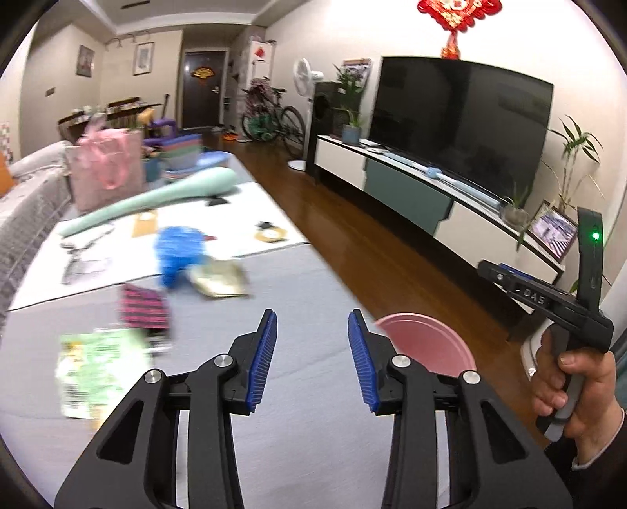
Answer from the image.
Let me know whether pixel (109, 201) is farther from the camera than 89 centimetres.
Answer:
no
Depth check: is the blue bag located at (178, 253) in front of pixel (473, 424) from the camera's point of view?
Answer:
no
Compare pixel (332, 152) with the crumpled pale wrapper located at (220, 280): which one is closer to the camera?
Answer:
the crumpled pale wrapper located at (220, 280)
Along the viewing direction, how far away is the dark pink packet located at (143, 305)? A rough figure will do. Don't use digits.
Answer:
twenty-one centimetres
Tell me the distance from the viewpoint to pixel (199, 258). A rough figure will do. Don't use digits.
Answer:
twenty-eight centimetres
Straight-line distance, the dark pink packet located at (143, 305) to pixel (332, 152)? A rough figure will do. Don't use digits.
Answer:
one hundred sixty-two centimetres
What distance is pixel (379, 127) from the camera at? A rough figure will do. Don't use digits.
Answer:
one hundred thirty-seven centimetres
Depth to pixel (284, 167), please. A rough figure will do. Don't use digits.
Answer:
two hundred thirty-one centimetres
